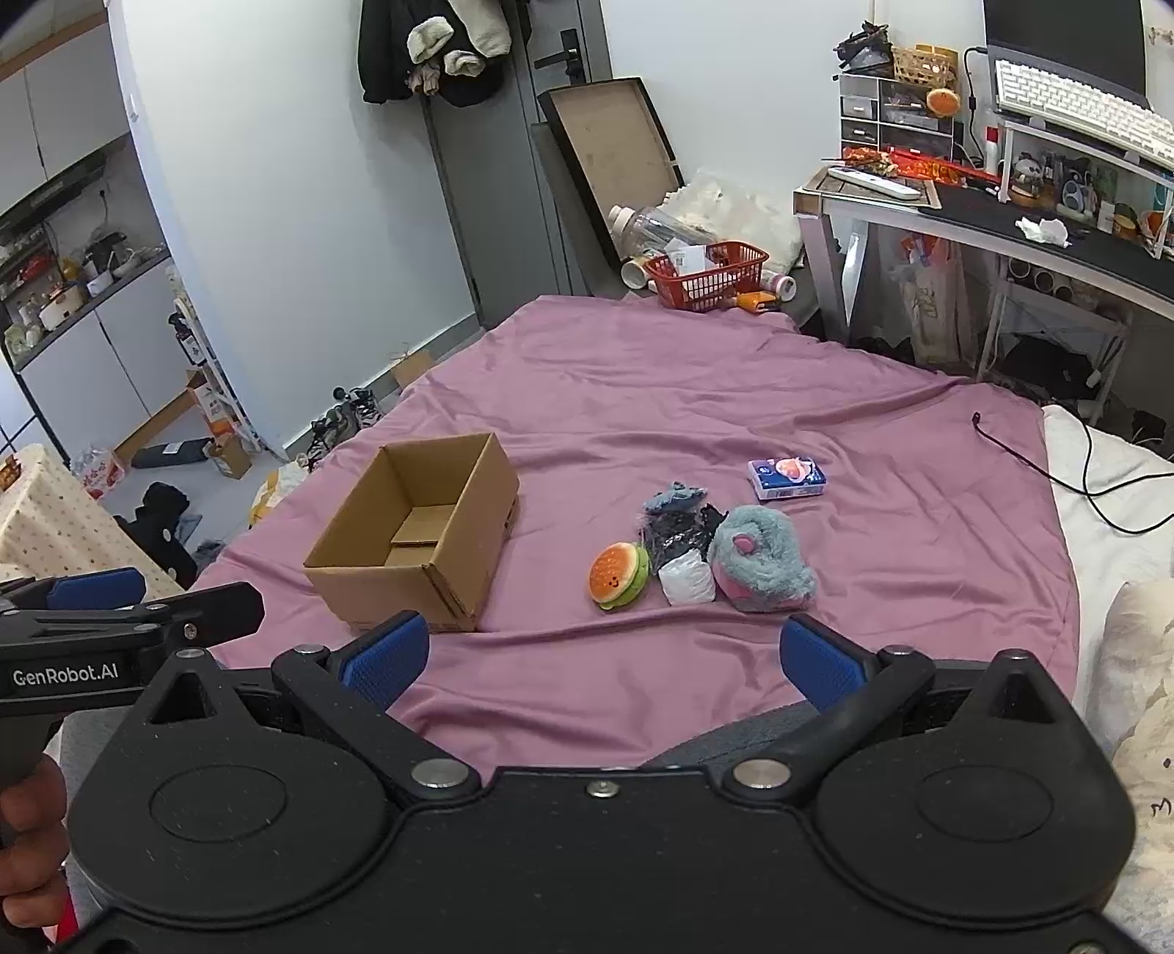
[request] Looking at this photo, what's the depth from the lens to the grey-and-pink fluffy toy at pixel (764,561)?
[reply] 42.4cm
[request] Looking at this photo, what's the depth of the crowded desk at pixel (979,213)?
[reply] 56.9cm
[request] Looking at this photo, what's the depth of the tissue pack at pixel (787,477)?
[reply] 52.5cm
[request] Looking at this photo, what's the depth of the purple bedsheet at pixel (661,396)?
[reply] 70.0cm
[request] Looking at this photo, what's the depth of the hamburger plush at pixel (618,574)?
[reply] 45.8cm
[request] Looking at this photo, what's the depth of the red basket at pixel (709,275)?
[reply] 85.1cm
